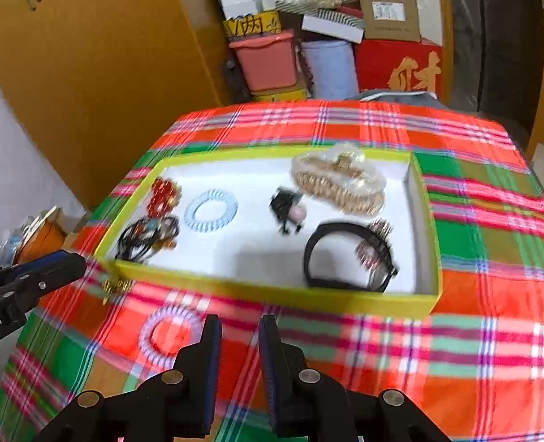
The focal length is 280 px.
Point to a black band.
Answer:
(347,259)

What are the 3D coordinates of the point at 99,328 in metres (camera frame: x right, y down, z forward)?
(-0.152, 0.093, 0.196)

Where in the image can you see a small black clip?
(287, 210)

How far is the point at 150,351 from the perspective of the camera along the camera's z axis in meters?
0.177

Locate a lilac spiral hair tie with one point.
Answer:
(168, 335)

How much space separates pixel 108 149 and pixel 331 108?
82.1 cm

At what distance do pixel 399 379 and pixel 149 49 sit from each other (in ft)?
2.737

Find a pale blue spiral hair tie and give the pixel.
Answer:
[211,211]

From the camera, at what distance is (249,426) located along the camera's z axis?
0.133 metres

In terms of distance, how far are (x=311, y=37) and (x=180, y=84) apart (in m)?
0.500

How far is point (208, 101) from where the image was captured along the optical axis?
73.6 centimetres

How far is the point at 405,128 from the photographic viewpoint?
32.2 centimetres

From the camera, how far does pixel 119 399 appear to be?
6.0 centimetres

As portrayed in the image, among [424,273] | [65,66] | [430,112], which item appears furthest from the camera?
[65,66]

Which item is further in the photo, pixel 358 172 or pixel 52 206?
pixel 52 206

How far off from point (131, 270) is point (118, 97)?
740mm

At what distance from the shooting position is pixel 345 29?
76.1 cm

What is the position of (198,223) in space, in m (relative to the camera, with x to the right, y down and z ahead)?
(-0.071, 0.002, 0.260)

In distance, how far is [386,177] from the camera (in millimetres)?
255

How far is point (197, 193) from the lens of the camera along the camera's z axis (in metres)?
0.293

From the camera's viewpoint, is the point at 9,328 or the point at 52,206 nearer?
the point at 9,328

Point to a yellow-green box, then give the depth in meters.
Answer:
(267, 296), 0.180 meters
